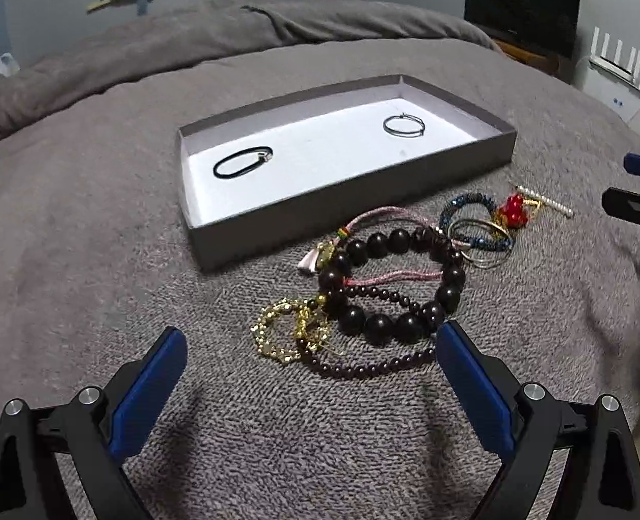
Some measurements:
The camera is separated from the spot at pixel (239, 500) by 10 centimetres.
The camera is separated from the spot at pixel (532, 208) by 21 centimetres.
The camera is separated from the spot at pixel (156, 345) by 9 centimetres.
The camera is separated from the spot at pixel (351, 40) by 68 centimetres.
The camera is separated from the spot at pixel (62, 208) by 26 centimetres.
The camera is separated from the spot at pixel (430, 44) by 66 centimetres.
